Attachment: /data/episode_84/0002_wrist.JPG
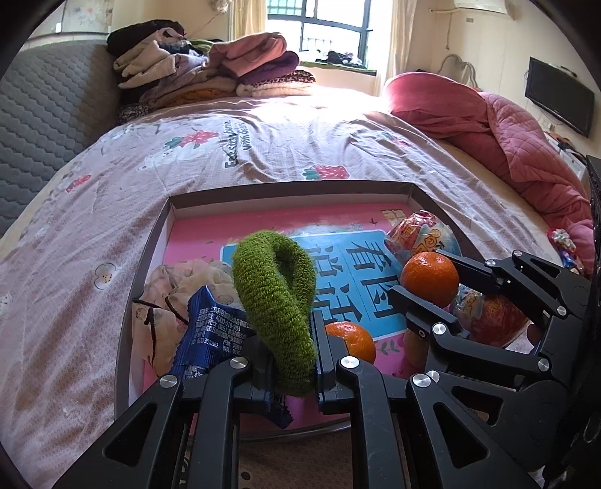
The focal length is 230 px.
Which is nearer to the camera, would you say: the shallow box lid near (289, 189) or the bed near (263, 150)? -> The shallow box lid
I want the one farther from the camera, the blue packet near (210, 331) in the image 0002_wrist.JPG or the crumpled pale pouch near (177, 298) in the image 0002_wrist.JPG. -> The crumpled pale pouch
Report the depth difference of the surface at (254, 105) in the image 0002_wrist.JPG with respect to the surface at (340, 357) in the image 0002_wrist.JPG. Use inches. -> ~20.1 inches
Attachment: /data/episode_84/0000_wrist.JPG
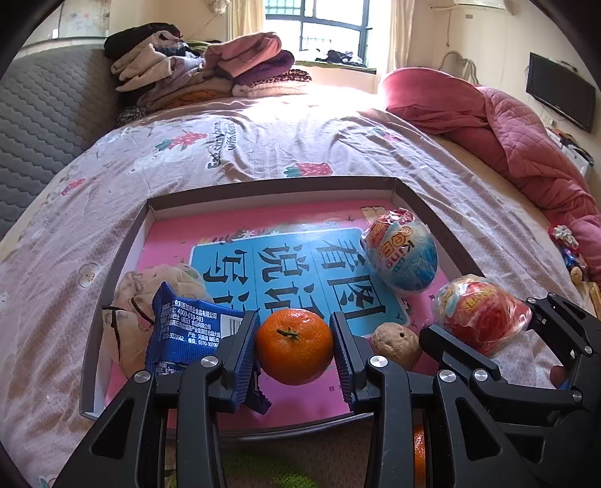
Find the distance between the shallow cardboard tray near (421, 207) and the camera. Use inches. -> ~8.9 inches
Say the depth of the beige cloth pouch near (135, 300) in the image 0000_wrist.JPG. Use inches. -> ~4.6 inches
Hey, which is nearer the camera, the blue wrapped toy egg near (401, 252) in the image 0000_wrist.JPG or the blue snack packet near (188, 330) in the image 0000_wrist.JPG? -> The blue snack packet
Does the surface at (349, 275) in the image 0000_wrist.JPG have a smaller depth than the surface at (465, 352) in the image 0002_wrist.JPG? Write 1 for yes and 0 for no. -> 0
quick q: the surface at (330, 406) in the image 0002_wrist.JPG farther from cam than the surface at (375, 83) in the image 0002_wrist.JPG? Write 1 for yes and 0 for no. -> 0
